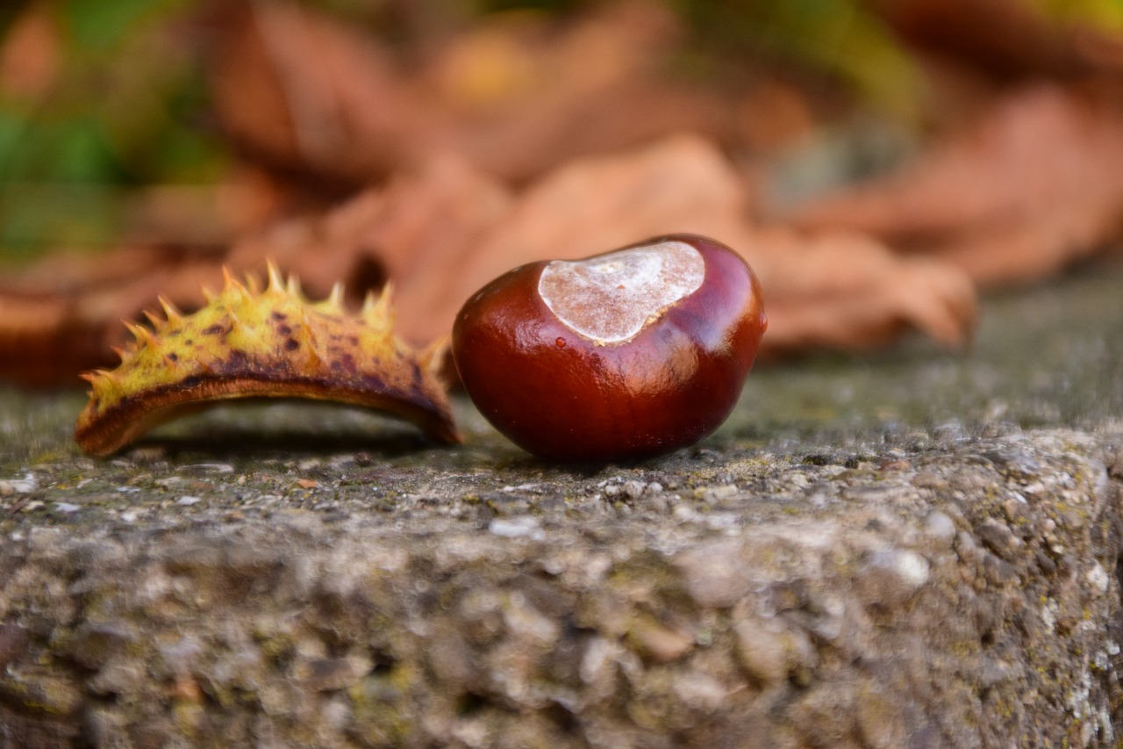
From one end to the other, the chestnut at x=612, y=349 is roughly 0.034 m.
